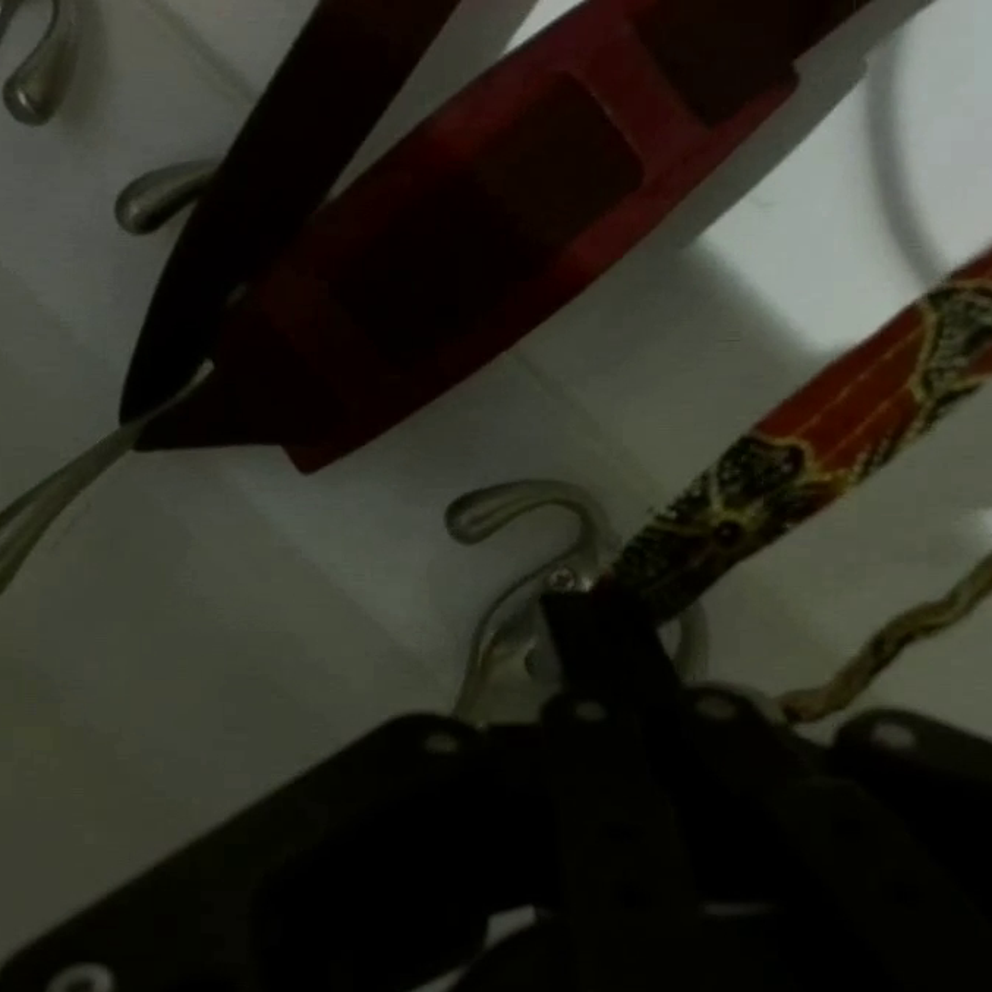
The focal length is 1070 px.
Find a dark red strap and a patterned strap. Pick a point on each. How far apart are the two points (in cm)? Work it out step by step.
Dark red strap: pixel (248, 202), depth ≈ 21.0 cm
Patterned strap: pixel (879, 397), depth ≈ 14.3 cm
Gap in the image plane ≈ 10.5 cm
Depth gap = 21.0 − 14.3 = 6.7 cm
Total distance = √(gap in the image plane² + depth gap²) = √(10.5² + 6.7²) = 12.5 cm
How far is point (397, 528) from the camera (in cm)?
24.8
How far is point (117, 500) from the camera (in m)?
0.249
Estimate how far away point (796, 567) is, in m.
0.255
